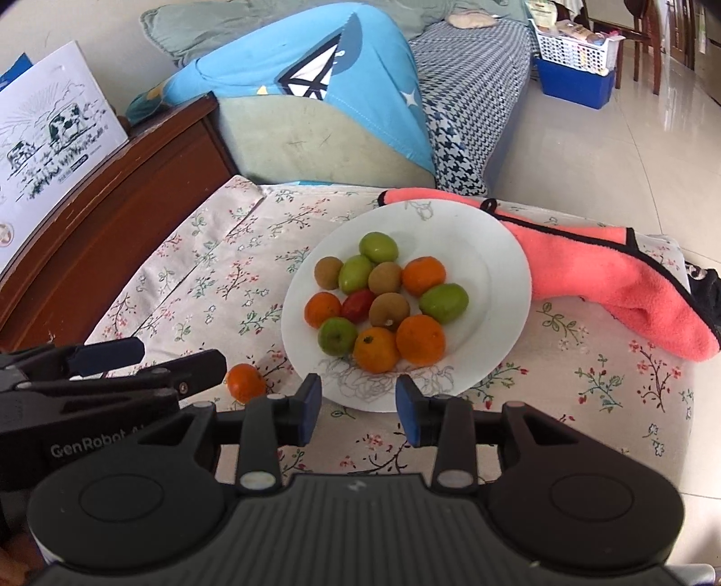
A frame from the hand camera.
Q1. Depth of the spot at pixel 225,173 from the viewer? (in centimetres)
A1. It's roughly 49.4 centimetres from the lens.

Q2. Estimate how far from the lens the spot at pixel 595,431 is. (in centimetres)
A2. It's about 16.8 centimetres away.

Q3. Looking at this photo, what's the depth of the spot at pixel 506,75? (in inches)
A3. 29.9 inches, roughly.

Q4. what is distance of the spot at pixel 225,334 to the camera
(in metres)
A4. The spot at pixel 225,334 sits about 0.312 metres away.

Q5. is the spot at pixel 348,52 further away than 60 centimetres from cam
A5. no

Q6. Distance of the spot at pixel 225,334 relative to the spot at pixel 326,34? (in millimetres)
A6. roughly 336 millimetres

